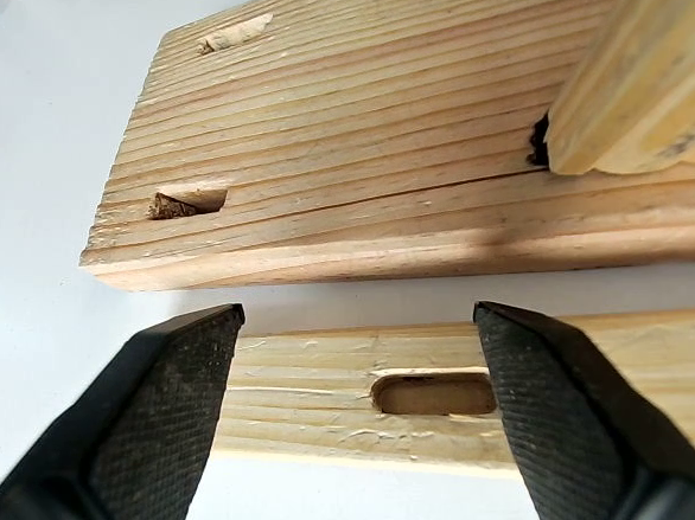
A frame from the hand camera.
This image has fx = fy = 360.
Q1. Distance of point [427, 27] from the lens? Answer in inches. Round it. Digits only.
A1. 6

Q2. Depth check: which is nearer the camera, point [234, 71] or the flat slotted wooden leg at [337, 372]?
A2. flat slotted wooden leg at [337, 372]

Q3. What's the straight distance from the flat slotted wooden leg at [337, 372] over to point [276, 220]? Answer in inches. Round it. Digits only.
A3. 2

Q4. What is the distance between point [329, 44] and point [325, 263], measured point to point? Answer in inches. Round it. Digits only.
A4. 4

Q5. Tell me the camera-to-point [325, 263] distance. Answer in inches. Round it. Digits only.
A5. 5

